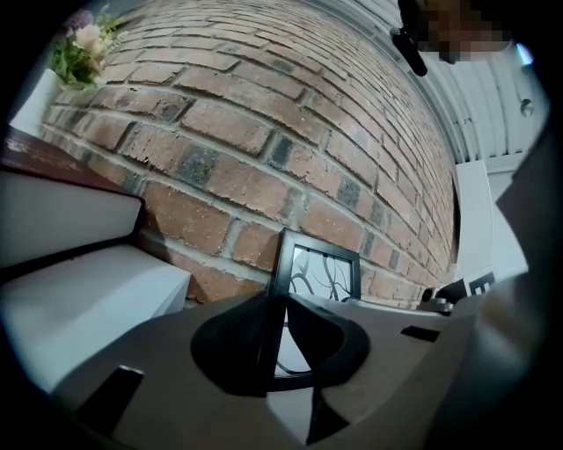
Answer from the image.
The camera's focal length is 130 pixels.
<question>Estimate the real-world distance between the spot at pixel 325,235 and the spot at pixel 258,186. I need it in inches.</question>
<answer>4.1 inches</answer>
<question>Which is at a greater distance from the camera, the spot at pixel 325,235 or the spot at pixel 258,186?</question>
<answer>the spot at pixel 325,235</answer>
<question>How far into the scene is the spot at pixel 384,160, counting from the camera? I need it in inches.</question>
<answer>8.5 inches</answer>
